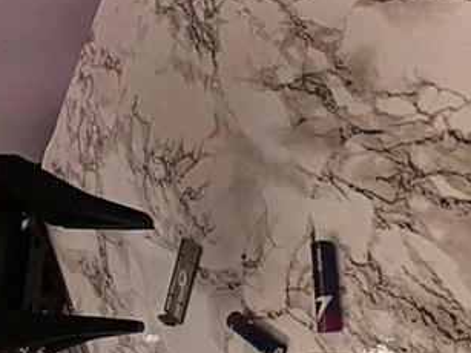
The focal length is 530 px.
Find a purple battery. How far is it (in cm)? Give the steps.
Pixel: (324, 250)
Edges: (322, 239), (330, 332)
Apparent size = √((330 - 322)² + (332 - 239)²) = 93 px
Physical size ≈ 4.4 cm
Depth = focal length · physical size / apparent size = 530 · 4.4 / 93 = 25.1 cm
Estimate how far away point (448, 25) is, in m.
0.223
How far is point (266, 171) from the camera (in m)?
0.300
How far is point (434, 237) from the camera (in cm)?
20.8
